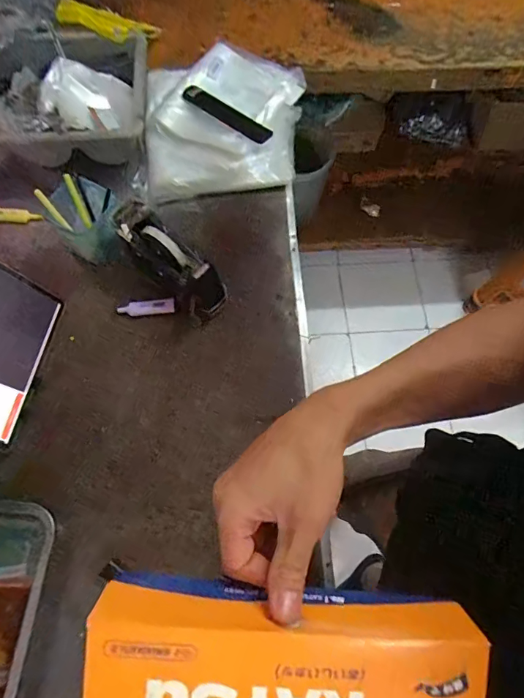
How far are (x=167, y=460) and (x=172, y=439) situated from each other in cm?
3.1

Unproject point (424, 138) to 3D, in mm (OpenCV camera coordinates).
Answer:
(623, -805, 1656)

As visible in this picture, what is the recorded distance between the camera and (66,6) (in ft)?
2.78

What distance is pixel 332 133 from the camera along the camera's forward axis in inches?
63.38

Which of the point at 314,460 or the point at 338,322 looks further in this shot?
the point at 338,322

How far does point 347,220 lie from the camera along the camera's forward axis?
5.238 feet

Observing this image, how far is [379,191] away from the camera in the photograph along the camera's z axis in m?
1.79

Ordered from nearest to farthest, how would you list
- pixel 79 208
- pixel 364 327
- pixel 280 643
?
pixel 280 643 → pixel 79 208 → pixel 364 327

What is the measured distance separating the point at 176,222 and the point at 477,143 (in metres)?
1.41

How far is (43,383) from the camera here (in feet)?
2.20

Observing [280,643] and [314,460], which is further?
[314,460]

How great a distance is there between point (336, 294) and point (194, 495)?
1.30 meters

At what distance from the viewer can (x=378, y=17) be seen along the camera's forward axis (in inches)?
42.23

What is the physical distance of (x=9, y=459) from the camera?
2.022 ft

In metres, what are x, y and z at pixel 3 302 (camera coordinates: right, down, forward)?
(-0.378, -0.068, 0.633)

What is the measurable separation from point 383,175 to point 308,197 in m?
0.42

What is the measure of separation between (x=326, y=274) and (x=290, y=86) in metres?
0.90

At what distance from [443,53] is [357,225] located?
717mm

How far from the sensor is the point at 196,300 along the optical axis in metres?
0.72

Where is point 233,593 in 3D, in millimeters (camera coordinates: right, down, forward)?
(-18, 154, 273)

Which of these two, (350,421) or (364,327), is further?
(364,327)

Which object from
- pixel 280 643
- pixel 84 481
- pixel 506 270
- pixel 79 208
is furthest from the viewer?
pixel 506 270

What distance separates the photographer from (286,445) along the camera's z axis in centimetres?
28.0
